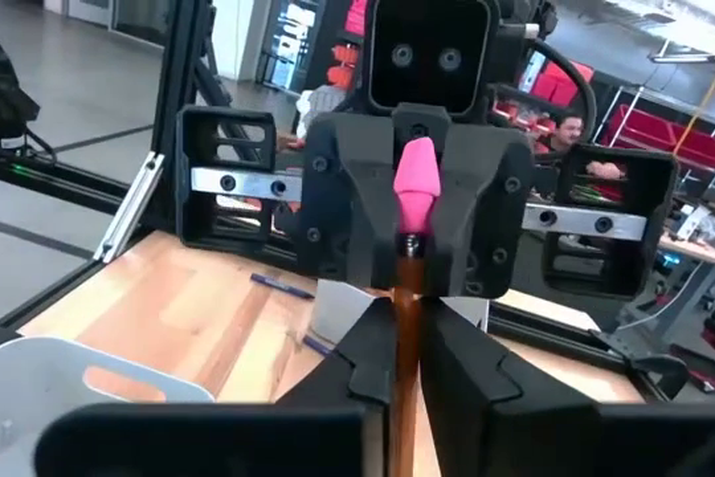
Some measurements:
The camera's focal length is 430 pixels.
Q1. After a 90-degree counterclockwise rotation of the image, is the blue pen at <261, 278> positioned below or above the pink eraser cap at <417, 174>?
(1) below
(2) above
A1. 1

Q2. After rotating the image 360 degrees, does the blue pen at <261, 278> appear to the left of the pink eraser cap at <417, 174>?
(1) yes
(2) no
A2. 1

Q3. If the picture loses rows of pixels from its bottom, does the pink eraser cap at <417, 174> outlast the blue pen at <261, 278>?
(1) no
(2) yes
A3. 2

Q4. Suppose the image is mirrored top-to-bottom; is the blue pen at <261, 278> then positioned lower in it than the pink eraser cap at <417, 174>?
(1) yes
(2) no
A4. 2

